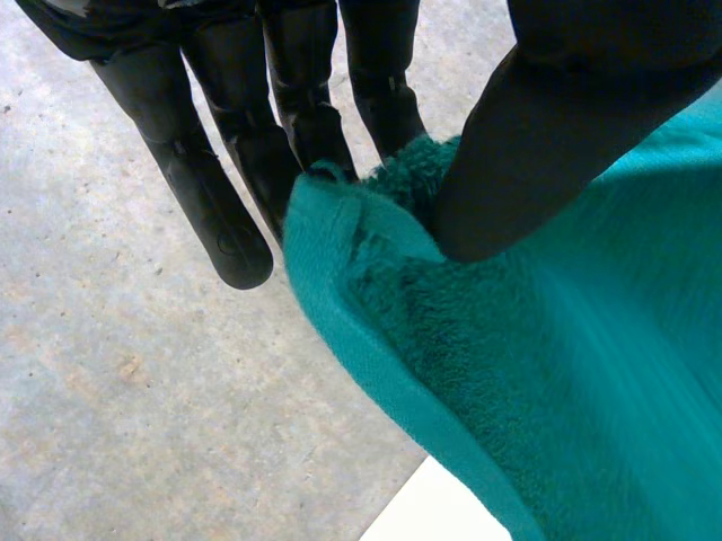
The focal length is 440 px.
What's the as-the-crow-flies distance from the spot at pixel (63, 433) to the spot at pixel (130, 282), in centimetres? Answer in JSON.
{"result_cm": 21.0}

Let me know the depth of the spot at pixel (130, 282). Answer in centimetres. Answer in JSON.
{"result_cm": 62.0}

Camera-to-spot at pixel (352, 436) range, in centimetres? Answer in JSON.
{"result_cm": 67.9}

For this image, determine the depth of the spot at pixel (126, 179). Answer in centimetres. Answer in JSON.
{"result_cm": 64.2}

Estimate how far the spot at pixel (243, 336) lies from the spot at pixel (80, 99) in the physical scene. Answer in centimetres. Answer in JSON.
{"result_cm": 42.0}

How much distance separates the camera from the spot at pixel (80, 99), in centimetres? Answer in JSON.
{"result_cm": 64.1}

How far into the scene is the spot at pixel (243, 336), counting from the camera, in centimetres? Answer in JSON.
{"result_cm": 65.5}

